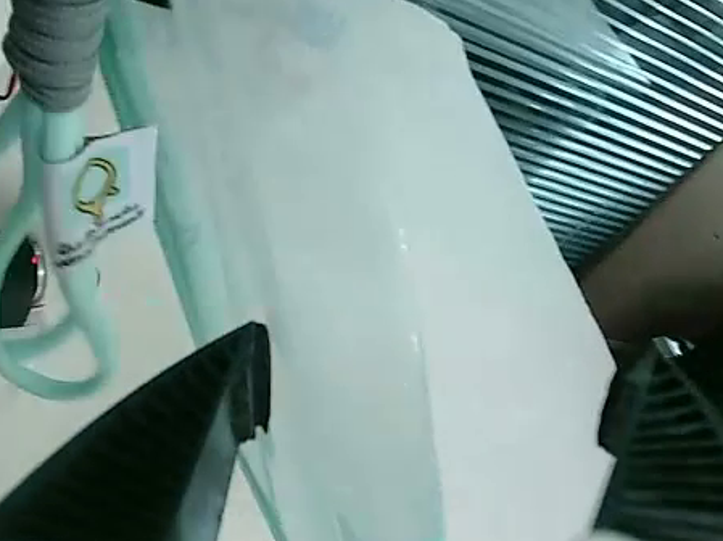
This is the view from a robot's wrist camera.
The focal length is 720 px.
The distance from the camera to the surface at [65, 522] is 8 cm.
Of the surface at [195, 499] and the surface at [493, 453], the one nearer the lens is the surface at [195, 499].
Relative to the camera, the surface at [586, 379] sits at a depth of 59 cm.
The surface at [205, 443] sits 10 cm from the camera.
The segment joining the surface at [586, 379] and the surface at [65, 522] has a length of 55 cm.
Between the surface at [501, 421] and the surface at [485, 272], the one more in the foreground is the surface at [501, 421].
